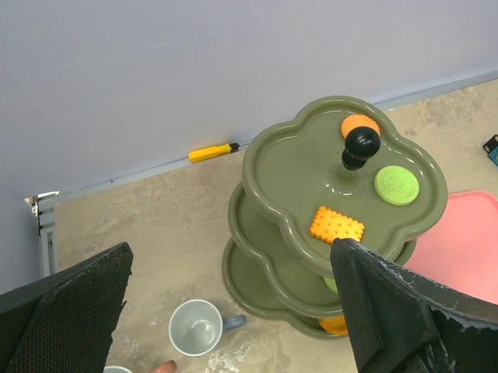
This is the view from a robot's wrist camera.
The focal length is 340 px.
Prompt: Would a small pan to the left move the green round pastry @ (396, 183) closer to the edge of the picture? Answer in JSON.
Response: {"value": "yes"}

Prompt: After the wrist spins the camera 360 degrees about its viewing axis, where does the green round pastry @ (396, 183) appear, left or right? Answer in JSON.
Response: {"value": "right"}

Prompt: If the gripper slid straight sideways into the orange biscuit @ (332, 225), which side of the orange biscuit @ (332, 225), as the camera sees it, would not take the hit, left or right? Answer in JSON.
Response: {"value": "right"}

